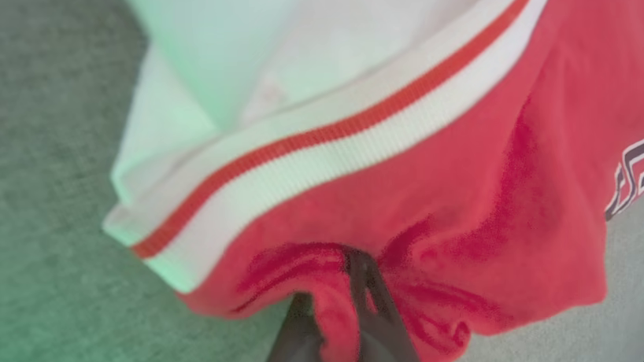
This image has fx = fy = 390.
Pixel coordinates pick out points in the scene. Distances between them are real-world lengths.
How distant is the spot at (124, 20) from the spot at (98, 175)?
28 mm

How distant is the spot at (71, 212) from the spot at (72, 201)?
2 mm

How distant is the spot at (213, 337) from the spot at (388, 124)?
60 mm

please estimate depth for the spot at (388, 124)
81 mm

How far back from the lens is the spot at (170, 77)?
73 mm

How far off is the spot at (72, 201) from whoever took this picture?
70 mm

